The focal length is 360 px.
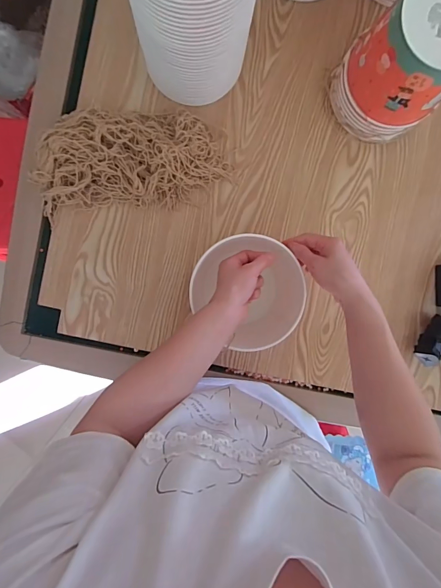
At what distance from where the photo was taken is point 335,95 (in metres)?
0.593

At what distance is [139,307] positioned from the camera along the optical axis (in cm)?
63.0

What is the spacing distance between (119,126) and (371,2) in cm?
48.3

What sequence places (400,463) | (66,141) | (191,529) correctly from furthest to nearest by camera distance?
(66,141), (400,463), (191,529)

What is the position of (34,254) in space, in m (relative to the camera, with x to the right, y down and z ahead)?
(-0.326, -0.069, 0.620)

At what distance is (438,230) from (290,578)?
0.614m

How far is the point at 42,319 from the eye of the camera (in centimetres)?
62.2

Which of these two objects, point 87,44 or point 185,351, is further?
point 87,44

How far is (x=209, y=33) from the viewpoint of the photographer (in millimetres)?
424

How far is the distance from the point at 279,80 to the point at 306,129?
96mm

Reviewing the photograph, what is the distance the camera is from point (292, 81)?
61.1cm

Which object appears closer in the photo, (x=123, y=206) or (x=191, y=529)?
(x=191, y=529)

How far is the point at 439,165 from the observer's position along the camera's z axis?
634 mm

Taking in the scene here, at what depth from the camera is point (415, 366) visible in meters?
0.664

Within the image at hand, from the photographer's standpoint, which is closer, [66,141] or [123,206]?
[66,141]

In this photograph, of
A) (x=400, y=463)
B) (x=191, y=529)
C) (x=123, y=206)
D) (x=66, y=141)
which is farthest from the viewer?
(x=123, y=206)

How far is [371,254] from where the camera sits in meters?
0.644

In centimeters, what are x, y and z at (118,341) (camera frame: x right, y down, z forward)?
(-18.2, 8.4, 63.3)

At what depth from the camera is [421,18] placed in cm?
43.2

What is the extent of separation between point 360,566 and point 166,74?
2.074ft

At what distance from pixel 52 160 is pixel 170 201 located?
0.193 meters

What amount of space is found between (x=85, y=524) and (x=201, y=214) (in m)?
0.484

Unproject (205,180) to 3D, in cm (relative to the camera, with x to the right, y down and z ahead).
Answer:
(-2.5, -19.1, 59.2)
